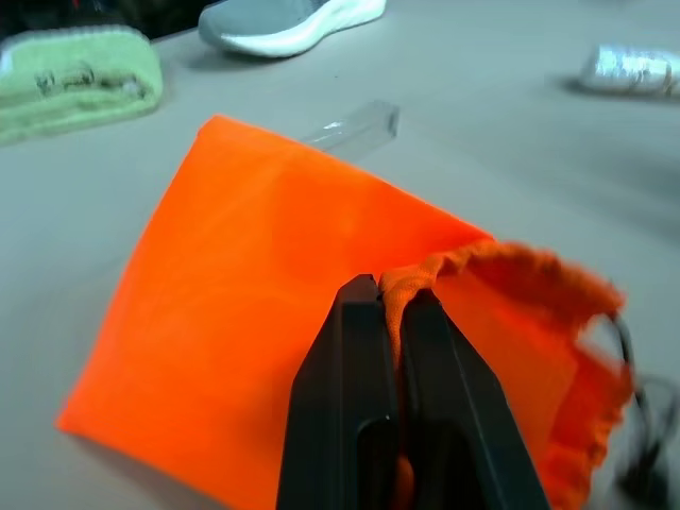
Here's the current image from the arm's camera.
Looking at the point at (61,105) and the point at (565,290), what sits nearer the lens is the point at (565,290).
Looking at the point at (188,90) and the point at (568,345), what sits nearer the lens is the point at (568,345).
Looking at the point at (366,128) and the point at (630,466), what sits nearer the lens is the point at (630,466).
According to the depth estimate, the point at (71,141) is 36 cm from the camera.
